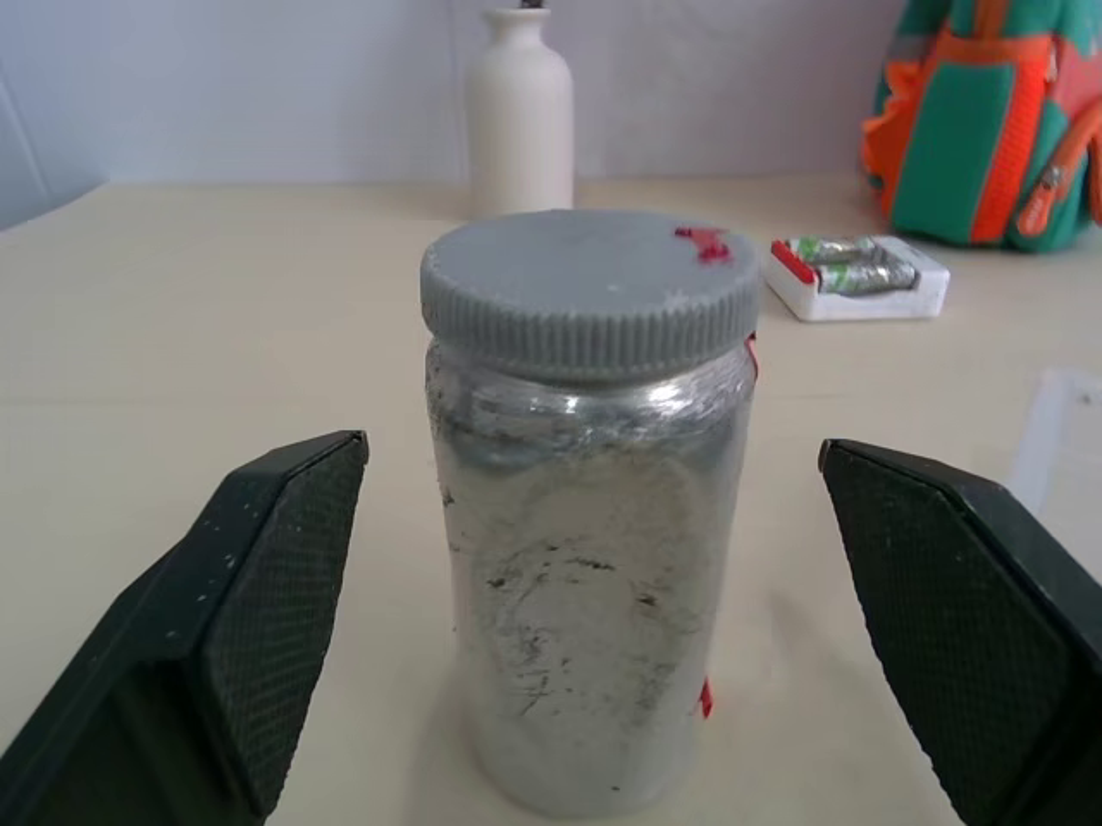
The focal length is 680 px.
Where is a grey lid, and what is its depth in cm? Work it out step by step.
Position in the image: (563, 293)
Edges: (422, 295), (758, 295)
Size in pixels = 758 − 422 = 336 px
True size ≈ 4.0 cm
Depth = focal length × true size ÷ size in pixels = 680 × 4.0 ÷ 336 = 8.1 cm
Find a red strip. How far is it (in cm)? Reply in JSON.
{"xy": [782, 250], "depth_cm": 36.2}
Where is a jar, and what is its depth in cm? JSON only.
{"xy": [591, 377], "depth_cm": 7.6}
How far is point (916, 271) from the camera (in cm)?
33.1
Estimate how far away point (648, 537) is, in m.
0.088
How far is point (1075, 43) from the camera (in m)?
0.364
